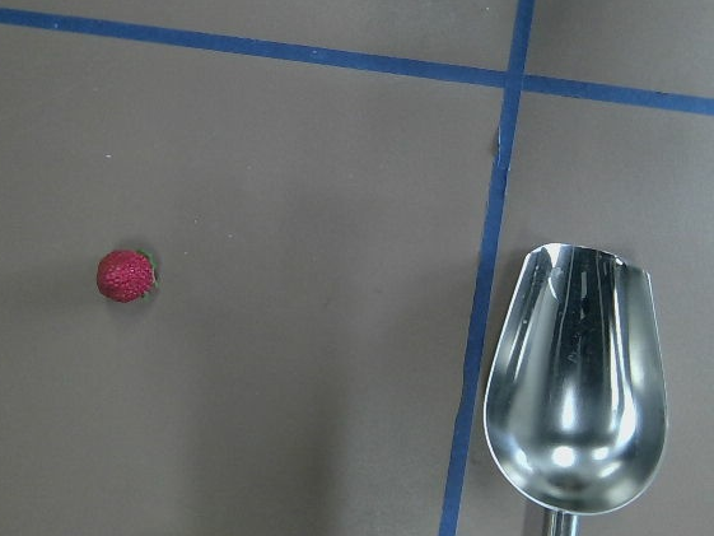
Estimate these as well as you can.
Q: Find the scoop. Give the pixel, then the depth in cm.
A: (579,397), 32.2 cm
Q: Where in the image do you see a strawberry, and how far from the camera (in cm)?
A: (127,274), 34.2 cm
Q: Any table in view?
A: Yes
